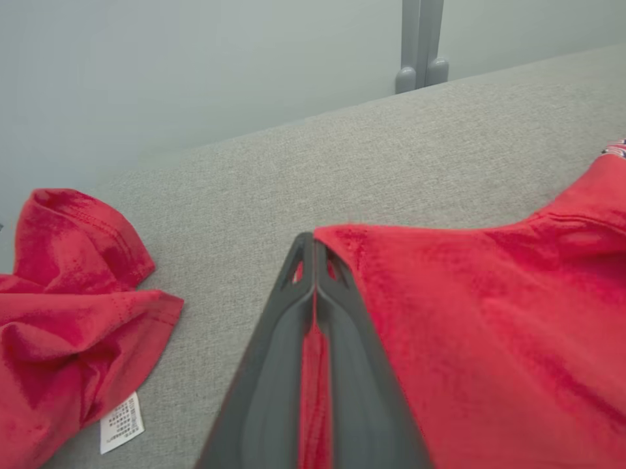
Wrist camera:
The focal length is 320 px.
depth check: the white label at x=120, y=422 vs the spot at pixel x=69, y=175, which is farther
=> spot at pixel x=69, y=175
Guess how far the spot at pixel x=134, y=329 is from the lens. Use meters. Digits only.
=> 0.179
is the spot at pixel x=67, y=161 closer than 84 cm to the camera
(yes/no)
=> Yes.
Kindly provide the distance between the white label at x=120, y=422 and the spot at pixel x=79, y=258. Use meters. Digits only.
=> 0.099
